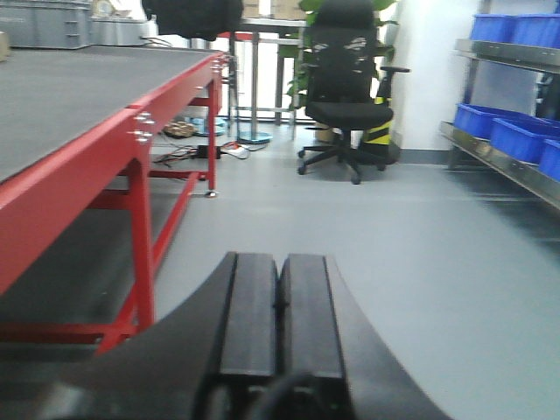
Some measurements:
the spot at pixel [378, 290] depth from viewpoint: 5.5 feet
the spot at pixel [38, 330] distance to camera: 4.1 feet
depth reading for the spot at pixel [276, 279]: 0.4 feet
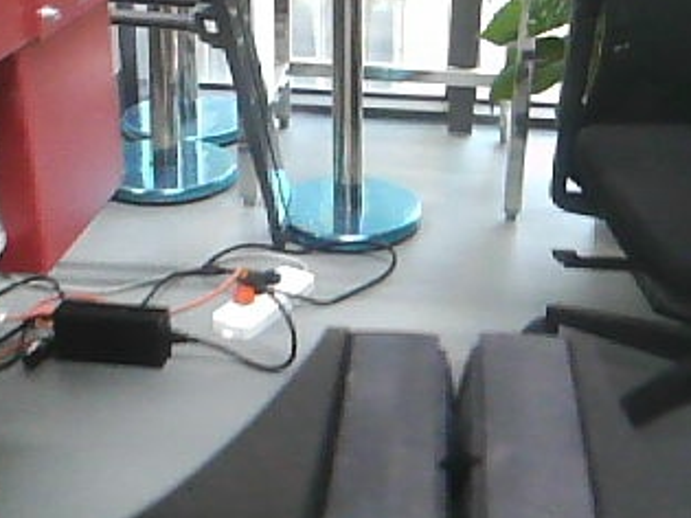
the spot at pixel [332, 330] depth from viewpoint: 0.4 feet
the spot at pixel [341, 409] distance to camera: 0.3 feet
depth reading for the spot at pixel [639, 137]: 4.8 feet
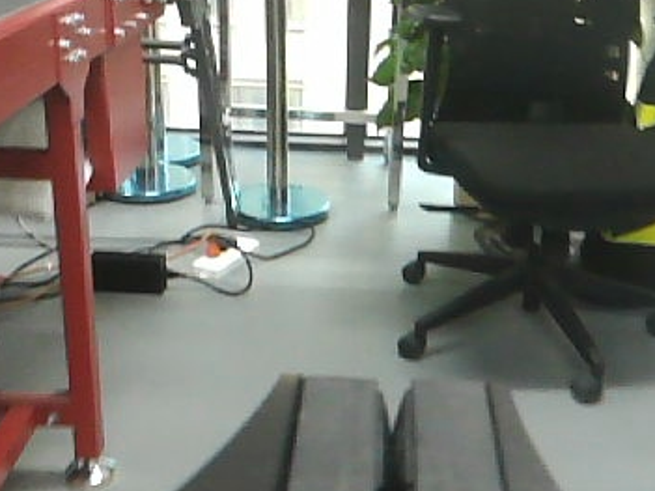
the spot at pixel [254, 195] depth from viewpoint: 9.0 feet
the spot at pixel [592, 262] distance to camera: 7.5 feet
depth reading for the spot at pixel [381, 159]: 10.5 feet
